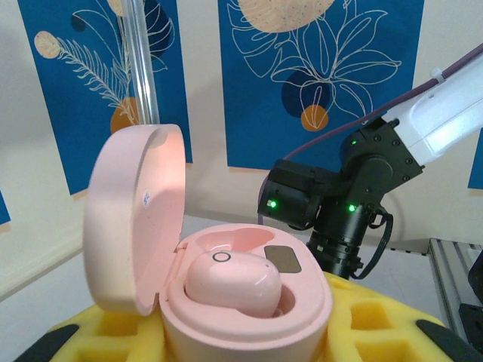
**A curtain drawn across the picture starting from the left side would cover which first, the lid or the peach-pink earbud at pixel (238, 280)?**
the lid

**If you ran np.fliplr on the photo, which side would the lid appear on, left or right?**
right

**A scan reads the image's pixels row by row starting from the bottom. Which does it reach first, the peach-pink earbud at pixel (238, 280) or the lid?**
the peach-pink earbud

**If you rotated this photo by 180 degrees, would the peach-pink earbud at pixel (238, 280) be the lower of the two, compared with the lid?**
no

